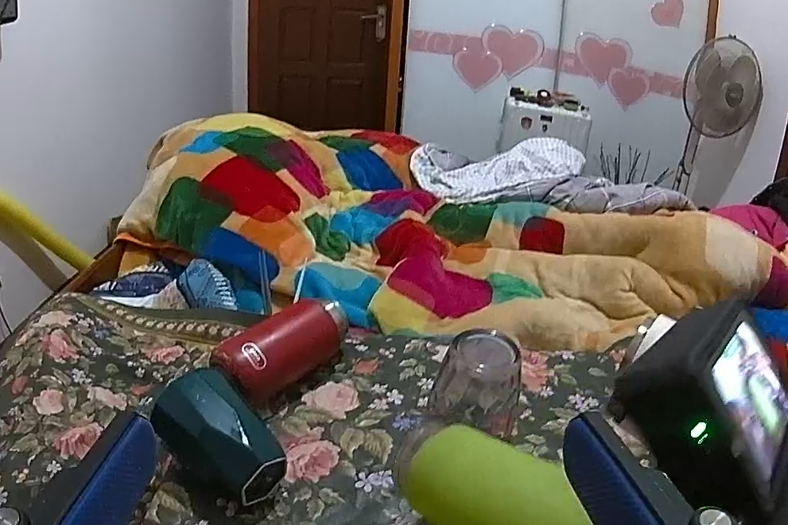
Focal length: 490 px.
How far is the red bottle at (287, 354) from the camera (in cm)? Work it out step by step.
Physical size: about 5.8 cm
Opposite edges: (265, 319), (302, 377)
Size in the image = sqrt((302 - 265)^2 + (377 - 319)^2) = 69 px
Depth = focal length * physical size / size in the image = 490 * 5.8 / 69 = 41.2 cm
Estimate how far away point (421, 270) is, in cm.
71.2
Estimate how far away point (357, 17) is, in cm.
248.8
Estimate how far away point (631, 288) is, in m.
0.69
